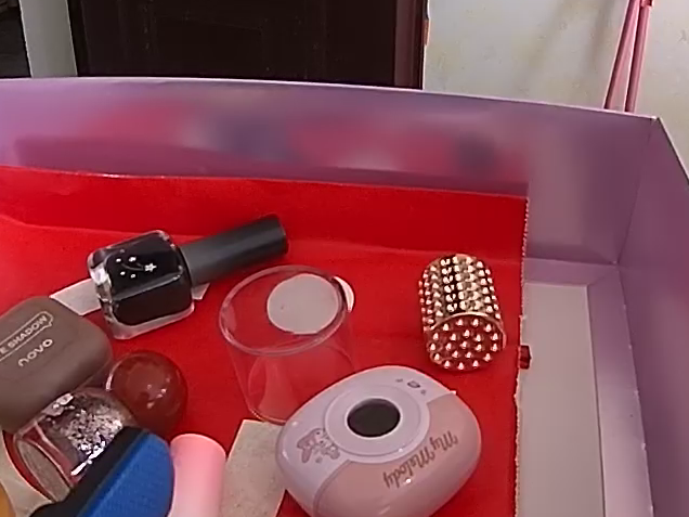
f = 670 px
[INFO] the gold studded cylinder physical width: 2.4 cm
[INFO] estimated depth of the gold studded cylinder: 20.8 cm
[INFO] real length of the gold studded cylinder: 3.7 cm
